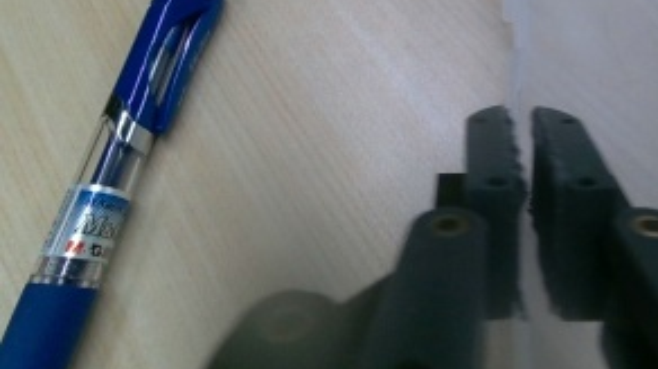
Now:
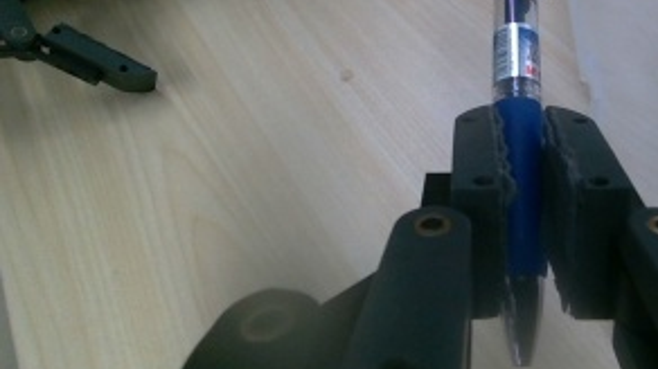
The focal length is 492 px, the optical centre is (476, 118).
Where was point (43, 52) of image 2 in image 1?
moved
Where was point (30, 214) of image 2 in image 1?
out of view
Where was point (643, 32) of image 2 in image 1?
out of view
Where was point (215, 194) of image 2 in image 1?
out of view
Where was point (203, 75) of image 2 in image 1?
out of view
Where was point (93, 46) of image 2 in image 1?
moved
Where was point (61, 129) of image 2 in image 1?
out of view
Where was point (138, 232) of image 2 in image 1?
out of view
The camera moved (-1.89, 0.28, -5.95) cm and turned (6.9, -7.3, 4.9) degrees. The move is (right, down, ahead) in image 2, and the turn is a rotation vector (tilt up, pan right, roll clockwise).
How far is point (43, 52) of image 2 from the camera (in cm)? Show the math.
Match in image 1: it moved, so can't triangulate
Depth ≈ 19.9 cm
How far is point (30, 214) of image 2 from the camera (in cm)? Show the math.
Match in image 1: out of view, so can't triangulate
Depth ≈ 19.9 cm
